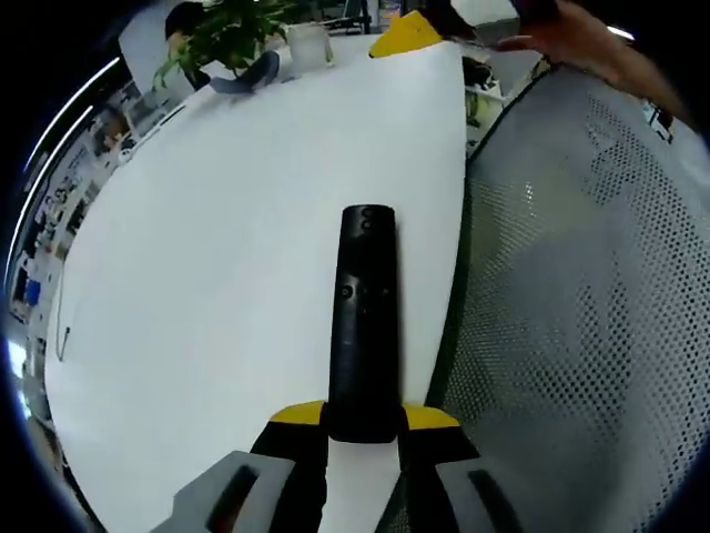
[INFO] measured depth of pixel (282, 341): 0.145 meters
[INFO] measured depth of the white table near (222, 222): 0.191 meters
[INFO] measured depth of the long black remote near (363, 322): 0.117 meters
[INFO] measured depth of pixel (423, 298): 0.151 meters
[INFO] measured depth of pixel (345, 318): 0.119 meters
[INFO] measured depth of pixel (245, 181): 0.211 meters
